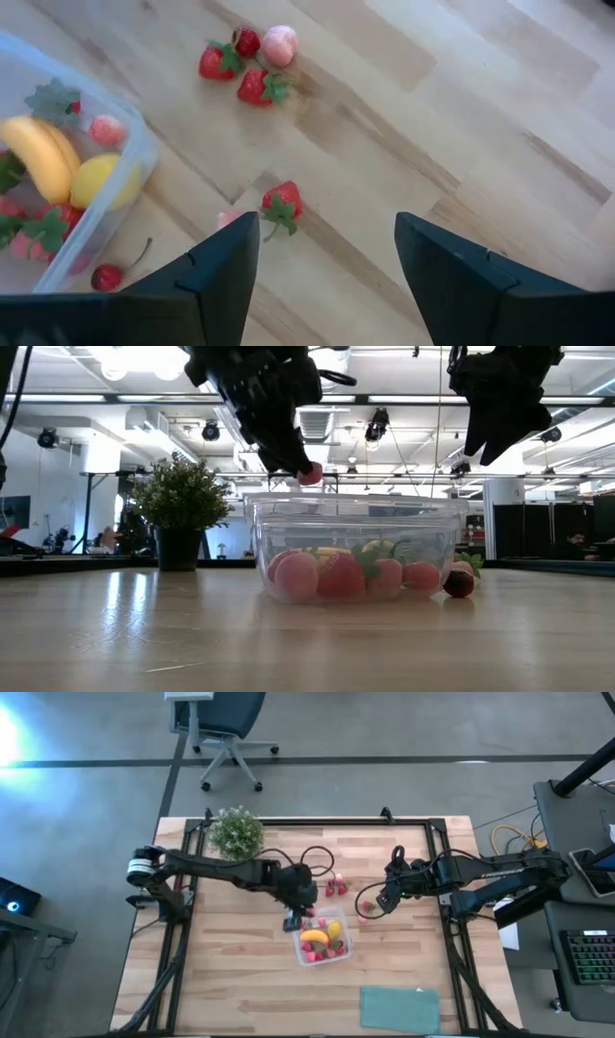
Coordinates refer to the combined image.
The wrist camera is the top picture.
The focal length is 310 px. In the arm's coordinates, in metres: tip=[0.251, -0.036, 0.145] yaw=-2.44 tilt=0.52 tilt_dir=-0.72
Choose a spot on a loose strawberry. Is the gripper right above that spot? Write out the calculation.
Loose strawberry: at (282, 201)
Spot straight below the gripper: (334, 224)
Gap right in the picture ≈ -0.040 m
Gap up in the picture ≈ 0.017 m
Picture right, in the arm's axes = (cos(yaw), sin(yaw)) = (cos(-2.44), sin(-2.44)) = (-0.764, -0.645)
Picture up, in the arm's axes = (-sin(yaw), cos(yaw)) = (0.645, -0.764)
Move = gap right × picture right + gap up × picture up = -0.040 × (-0.764, -0.645) + 0.017 × (0.645, -0.764) = (0.042, 0.013) m
Goal = tip + move = (0.251, -0.036) + (0.042, 0.013) = (0.293, -0.023) m
Distance to move = √(0.042² + 0.013²) = 0.044 m
Lined up (within 0.02 m)? 0.044 ≥ 0.02, so no
